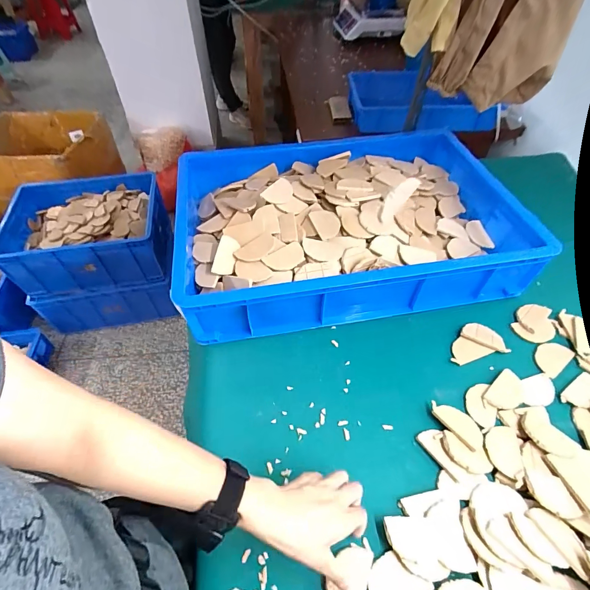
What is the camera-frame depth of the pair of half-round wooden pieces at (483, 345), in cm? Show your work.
Opposite edges: (450, 358), (505, 343)
Actual size parallel to the image plane ≈ 9.3 cm
Size in the image = √((505 - 450)² + (358 - 343)²) = 57 px
Focal length ≈ 350 px
Depth = focal length × actual size / size in the image = 350 × 9.3 / 57 = 57.1 cm
